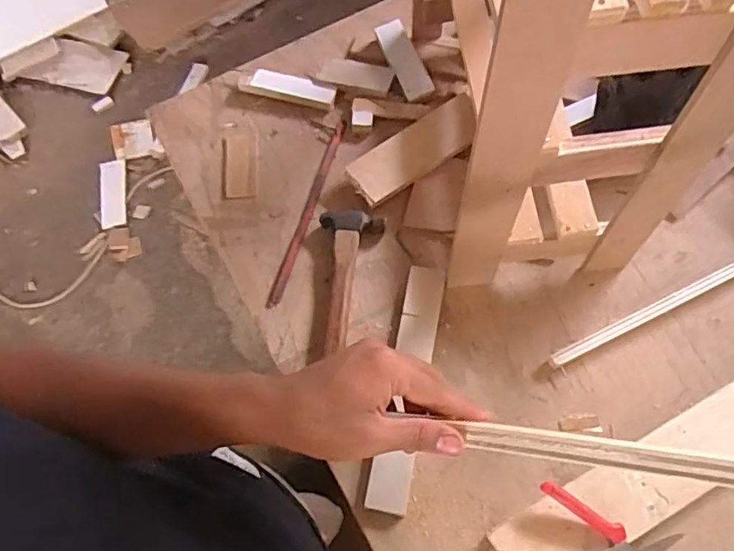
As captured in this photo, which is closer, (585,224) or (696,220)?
(585,224)

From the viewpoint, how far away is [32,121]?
1.936m

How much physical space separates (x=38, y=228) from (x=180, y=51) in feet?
2.423

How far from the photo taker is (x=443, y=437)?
1.283 feet

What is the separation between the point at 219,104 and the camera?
3.026ft

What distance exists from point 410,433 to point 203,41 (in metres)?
1.911

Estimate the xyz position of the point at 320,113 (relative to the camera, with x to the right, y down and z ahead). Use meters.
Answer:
(-0.072, -0.252, 0.907)

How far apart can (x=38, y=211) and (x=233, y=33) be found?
0.861 metres

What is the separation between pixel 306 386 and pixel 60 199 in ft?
5.545

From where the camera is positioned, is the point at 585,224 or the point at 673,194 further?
the point at 585,224

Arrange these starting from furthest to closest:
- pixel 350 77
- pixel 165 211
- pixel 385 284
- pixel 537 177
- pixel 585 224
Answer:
pixel 165 211 > pixel 350 77 > pixel 385 284 > pixel 585 224 > pixel 537 177

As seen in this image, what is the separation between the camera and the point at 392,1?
1.007 m

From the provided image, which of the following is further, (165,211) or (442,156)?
(165,211)

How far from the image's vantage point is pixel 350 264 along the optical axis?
0.767m

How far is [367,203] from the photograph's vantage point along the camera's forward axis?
0.821m

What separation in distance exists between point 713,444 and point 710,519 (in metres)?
0.081

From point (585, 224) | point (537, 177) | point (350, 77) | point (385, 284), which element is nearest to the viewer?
point (537, 177)

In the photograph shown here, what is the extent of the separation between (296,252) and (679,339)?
50.7 centimetres

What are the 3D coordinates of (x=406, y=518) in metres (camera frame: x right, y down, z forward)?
(0.045, 0.273, 0.654)

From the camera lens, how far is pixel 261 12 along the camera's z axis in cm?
202.4

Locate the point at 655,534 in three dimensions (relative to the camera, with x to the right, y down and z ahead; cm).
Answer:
(30.9, 27.6, 61.7)

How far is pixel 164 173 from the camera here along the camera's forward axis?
175.5 centimetres

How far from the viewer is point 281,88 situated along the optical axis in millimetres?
915
